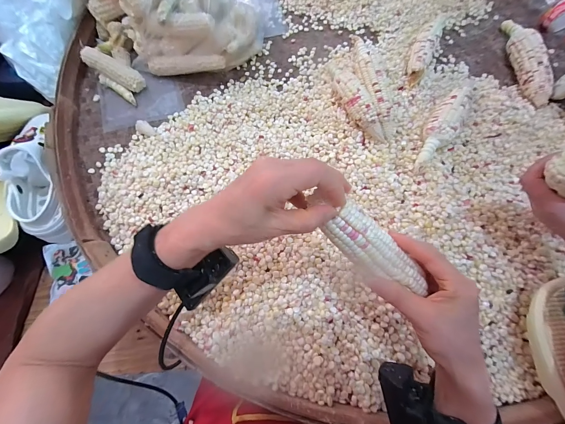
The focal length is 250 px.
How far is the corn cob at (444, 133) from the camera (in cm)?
43.2
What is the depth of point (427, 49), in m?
0.478
